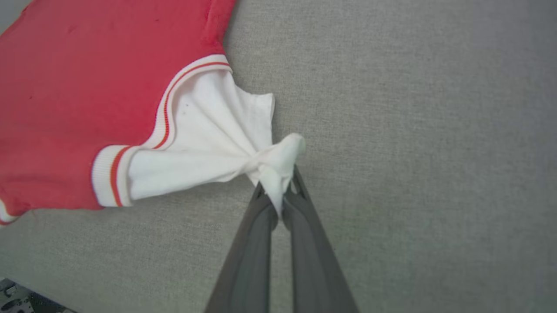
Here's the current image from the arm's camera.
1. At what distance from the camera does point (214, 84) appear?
approx. 16.1 centimetres
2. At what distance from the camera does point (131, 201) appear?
approx. 15.4 centimetres
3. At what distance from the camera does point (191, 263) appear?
approx. 15.0 centimetres
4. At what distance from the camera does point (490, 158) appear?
approx. 14.5 centimetres
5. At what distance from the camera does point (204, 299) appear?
approx. 14.5 centimetres
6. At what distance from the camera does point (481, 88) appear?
approx. 16.1 centimetres
